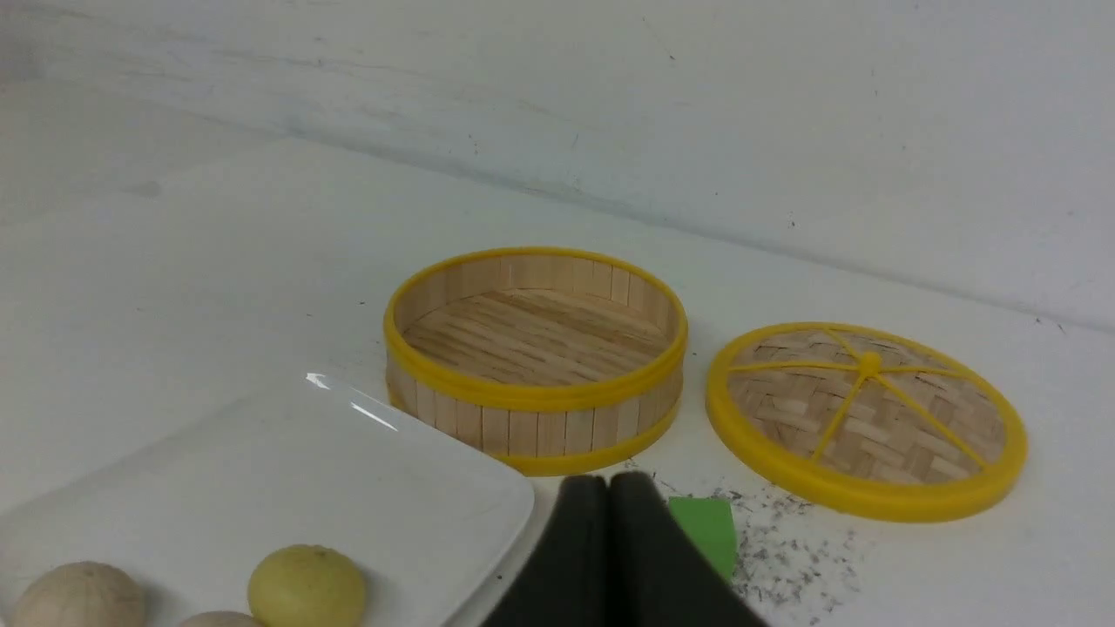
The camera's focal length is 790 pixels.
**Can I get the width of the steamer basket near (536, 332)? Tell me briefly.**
Roughly 7.8 inches.

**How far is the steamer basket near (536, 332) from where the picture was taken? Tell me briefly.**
Its depth is about 24.6 inches.

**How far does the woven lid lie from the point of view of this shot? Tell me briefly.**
That's 20.9 inches.

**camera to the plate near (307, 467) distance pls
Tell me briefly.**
The plate near (307, 467) sits about 19.9 inches away.

